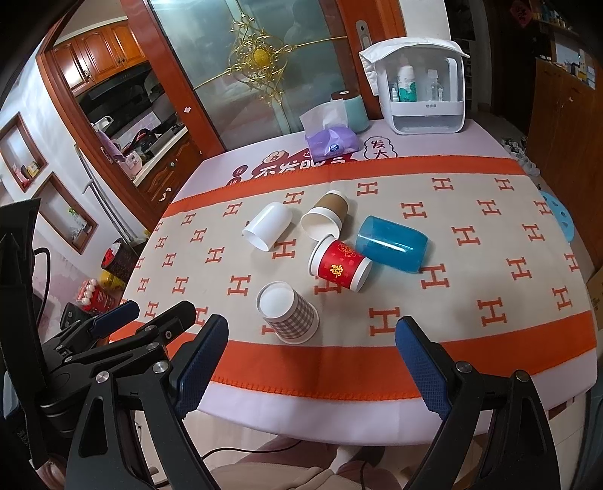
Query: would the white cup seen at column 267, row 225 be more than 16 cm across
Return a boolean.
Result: False
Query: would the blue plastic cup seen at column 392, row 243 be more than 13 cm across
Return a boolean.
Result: False
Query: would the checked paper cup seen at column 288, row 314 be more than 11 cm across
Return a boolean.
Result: False
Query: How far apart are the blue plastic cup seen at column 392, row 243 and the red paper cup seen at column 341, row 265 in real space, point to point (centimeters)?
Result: 8.6
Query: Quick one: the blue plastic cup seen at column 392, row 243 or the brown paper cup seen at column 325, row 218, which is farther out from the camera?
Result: brown paper cup
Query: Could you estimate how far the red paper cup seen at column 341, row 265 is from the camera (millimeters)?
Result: 334
